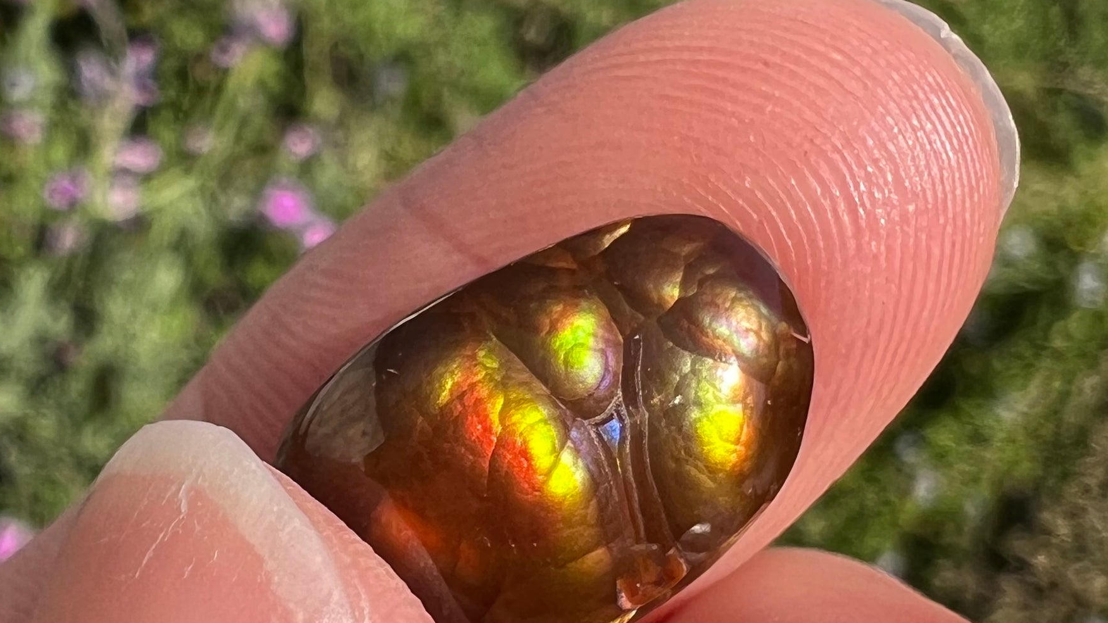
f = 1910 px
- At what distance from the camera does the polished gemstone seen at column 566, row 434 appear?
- 5.0 cm
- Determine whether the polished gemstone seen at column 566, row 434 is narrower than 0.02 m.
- Yes
